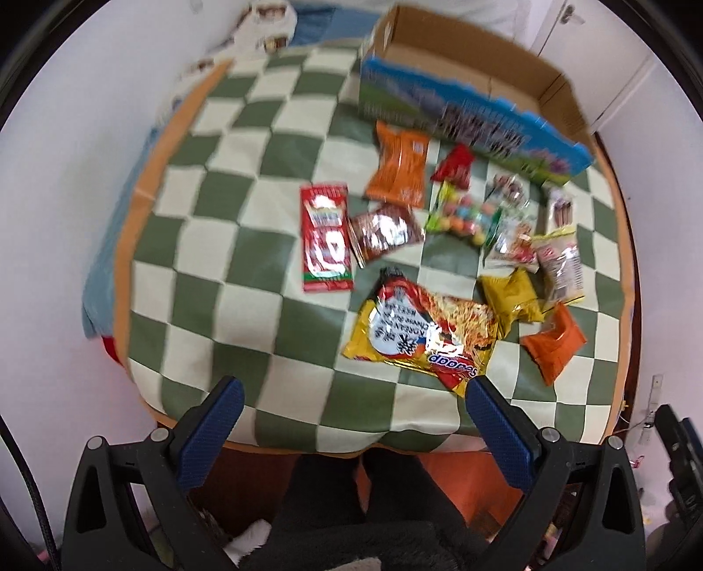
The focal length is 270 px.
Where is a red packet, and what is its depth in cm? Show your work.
Location: (326, 240)
Opposite edges: (301, 238), (349, 237)
Apparent span = sqrt((349 - 301)^2 + (238 - 237)^2) = 48 px
Actual span ≈ 5.0 cm
Depth = focal length * actual span / apparent span = 270 * 5.0 / 48 = 28.1 cm
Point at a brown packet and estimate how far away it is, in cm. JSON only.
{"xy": [384, 231], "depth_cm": 28.0}
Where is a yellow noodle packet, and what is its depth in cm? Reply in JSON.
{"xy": [422, 330], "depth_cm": 27.9}
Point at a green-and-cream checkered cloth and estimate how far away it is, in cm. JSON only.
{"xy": [246, 272], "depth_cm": 27.1}
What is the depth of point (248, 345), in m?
0.27
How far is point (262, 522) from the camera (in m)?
0.89
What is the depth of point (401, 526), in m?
0.23
